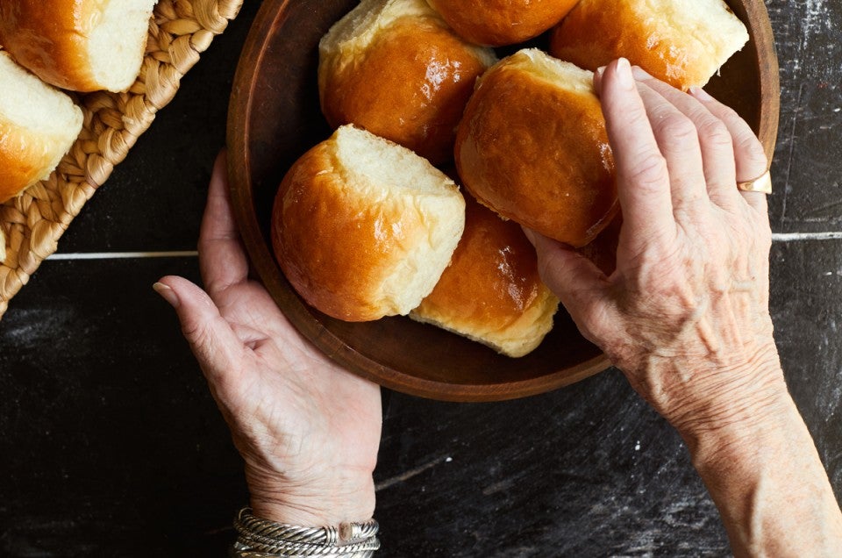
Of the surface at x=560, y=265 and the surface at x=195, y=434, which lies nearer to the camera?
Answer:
surface at x=560, y=265
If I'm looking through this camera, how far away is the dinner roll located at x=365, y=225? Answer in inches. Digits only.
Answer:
18
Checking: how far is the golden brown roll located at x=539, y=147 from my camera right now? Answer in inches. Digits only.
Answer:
17
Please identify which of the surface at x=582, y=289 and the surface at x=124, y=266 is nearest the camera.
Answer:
surface at x=582, y=289
